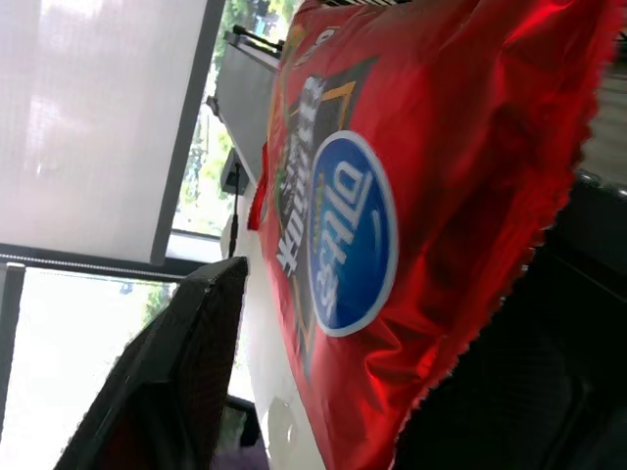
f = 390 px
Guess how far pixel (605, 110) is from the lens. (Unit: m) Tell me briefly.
Looks like 0.143 meters.
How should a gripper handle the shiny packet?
Gently, to avoid crushing the contents.
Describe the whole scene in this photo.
A shiny snack packet lies on a light-coloured surface, seen close up and tilted on its side. It is red with a blue oval logo. Behind it are windows with pale blinds, some greenery outside, and dark objects near the edges of the view.
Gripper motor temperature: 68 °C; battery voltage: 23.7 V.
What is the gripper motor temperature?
The gripper motor temperature is 68 °C.
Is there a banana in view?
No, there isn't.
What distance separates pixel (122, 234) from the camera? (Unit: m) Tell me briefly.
That's 0.912 meters.
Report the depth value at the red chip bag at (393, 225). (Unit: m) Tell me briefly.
The depth is 0.069 meters.
